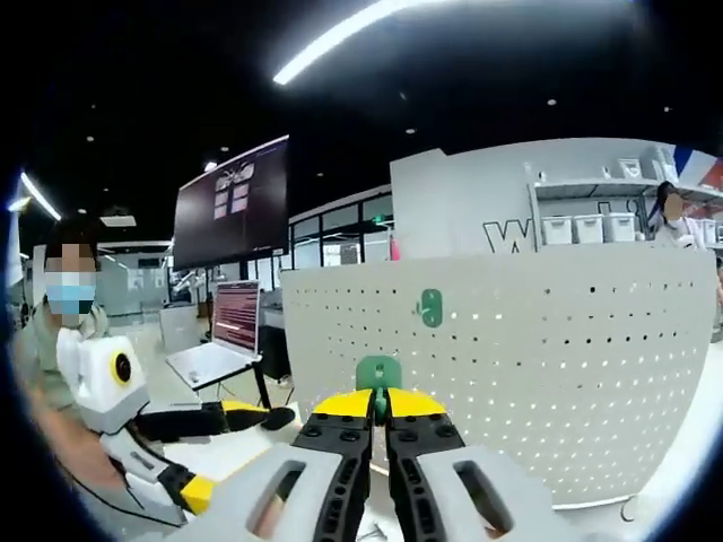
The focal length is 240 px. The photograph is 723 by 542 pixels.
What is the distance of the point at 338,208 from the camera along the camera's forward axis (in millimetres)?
4402

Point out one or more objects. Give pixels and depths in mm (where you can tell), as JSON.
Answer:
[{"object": "mask", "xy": [62, 305]}, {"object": "laptop", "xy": [215, 344], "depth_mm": 755}, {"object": "large dark screen", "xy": [232, 215], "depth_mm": 615}]

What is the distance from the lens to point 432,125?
2281 millimetres

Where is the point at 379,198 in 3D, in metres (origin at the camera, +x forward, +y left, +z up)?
(3.934, -0.064, 1.368)

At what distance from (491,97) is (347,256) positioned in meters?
3.49

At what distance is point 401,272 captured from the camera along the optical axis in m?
0.29

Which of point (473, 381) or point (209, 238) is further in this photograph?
point (209, 238)

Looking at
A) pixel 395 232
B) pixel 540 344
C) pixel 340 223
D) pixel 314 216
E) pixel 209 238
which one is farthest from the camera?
pixel 314 216

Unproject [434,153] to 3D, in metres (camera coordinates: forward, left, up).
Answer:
(2.671, -0.746, 1.585)

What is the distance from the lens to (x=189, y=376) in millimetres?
474

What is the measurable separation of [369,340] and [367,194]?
3958 mm

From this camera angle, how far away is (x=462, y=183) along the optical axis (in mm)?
2581

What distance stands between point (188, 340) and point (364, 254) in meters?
3.36

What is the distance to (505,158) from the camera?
2246mm

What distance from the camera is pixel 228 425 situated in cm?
15.5

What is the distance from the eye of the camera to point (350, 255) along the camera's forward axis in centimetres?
434.4

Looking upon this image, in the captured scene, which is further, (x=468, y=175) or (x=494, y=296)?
(x=468, y=175)

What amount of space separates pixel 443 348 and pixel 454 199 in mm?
2735
